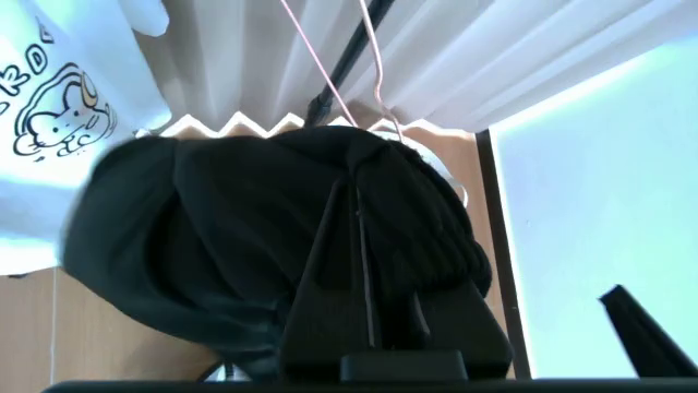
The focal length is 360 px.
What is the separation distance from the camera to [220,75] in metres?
0.94

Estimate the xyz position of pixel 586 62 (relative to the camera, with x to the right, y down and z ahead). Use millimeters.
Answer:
(741, -412, 1099)

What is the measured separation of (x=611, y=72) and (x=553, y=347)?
3.343ft

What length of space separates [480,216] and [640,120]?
72.6cm

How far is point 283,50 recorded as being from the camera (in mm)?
824

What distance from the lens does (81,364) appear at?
3.566 ft

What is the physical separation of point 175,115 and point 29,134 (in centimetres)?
76.8

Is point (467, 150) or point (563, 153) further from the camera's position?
point (467, 150)

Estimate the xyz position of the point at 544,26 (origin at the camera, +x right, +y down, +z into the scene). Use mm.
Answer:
(493, -421, 884)

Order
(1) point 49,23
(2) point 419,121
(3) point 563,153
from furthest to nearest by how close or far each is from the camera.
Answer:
(2) point 419,121
(3) point 563,153
(1) point 49,23

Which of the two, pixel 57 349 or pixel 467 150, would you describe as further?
pixel 467 150

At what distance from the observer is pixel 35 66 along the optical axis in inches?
16.52

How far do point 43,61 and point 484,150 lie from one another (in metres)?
1.66

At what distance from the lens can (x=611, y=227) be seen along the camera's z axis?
1.16 metres

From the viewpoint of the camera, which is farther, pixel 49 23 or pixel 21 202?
pixel 21 202

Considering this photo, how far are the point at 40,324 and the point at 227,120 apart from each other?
858 millimetres

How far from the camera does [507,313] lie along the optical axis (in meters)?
1.59

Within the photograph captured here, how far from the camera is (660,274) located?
103.4cm

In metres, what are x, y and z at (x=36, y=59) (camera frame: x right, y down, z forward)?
(-0.364, -0.160, 0.417)

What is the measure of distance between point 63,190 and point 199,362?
2.468ft

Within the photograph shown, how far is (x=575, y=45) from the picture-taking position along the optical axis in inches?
38.83

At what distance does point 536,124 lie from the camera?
1.43 meters

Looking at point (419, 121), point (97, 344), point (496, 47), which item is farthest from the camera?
point (419, 121)
